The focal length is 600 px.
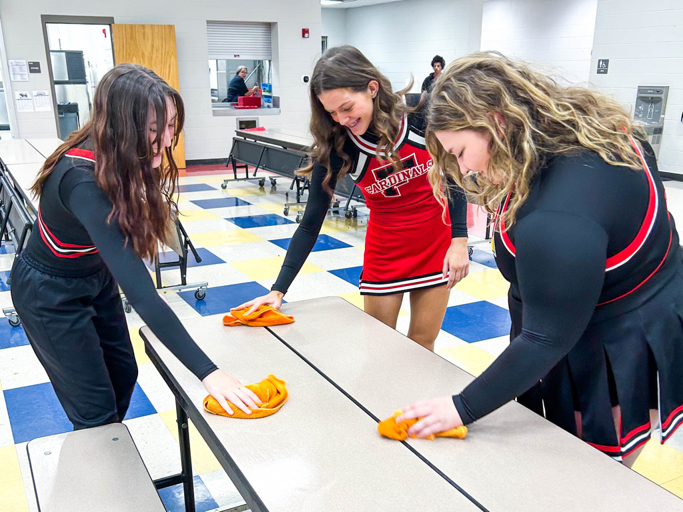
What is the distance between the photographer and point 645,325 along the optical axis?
1217 millimetres

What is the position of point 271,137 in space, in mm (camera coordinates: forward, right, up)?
(6895, -808, 1367)

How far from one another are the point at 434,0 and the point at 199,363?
13254 mm

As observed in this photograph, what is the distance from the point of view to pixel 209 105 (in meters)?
9.23

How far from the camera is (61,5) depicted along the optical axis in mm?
8078

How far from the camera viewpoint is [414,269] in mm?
2045

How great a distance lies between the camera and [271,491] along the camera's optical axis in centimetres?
103

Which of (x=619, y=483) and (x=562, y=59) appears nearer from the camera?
(x=619, y=483)

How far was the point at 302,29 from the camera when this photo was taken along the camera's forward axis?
9641 mm

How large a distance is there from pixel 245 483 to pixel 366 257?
119 cm

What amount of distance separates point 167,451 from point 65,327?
34.7 inches

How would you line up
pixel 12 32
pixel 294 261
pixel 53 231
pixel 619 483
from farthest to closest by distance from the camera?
1. pixel 12 32
2. pixel 294 261
3. pixel 53 231
4. pixel 619 483

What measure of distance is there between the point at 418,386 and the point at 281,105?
8.95 meters

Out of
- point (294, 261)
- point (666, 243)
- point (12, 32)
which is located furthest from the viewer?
point (12, 32)

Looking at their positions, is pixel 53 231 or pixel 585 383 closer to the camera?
pixel 585 383

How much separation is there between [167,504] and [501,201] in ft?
5.07

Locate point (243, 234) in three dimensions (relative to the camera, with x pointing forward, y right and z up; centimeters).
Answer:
(546, -89, 20)

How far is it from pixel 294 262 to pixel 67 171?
729 millimetres

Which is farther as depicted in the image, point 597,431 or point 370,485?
point 597,431

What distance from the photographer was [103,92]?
138cm

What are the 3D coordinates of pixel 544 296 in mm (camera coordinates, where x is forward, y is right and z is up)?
(1032, 349, -69)

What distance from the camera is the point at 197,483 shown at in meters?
2.10

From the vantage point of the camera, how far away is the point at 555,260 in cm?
100
